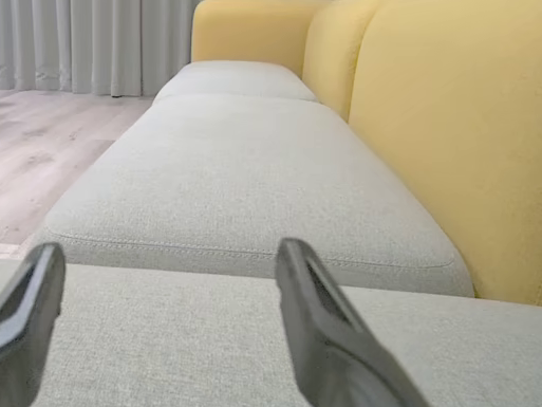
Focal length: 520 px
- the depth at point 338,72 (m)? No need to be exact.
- Point 338,72 appears at a camera distance of 1.72 m.
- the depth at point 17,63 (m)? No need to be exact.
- Point 17,63 appears at a camera distance of 3.50 m.
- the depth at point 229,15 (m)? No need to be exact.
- Point 229,15 appears at a camera distance of 2.69 m.
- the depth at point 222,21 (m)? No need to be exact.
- Point 222,21 appears at a camera distance of 2.70 m.
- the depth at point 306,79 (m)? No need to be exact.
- Point 306,79 appears at a camera distance of 2.43 m.
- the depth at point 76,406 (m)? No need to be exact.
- Point 76,406 appears at a camera distance of 0.27 m.
